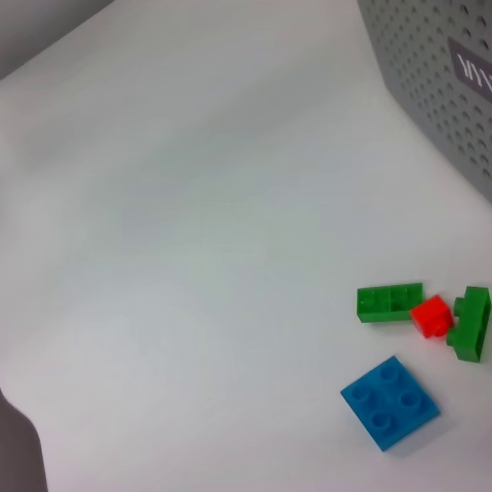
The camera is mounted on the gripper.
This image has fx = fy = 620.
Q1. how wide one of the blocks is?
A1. 31 mm

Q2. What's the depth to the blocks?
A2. 279 mm

